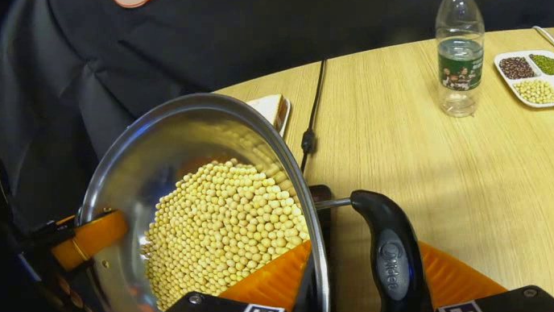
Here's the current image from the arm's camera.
How far is pixel x=254, y=2 from pixel x=551, y=80? (Unit: inches) -> 25 in
Is pixel x=290, y=212 nearer the camera than pixel x=254, y=2 is? -> Yes
Camera-to-pixel x=551, y=80 range? (Unit: inches) -> 8 in
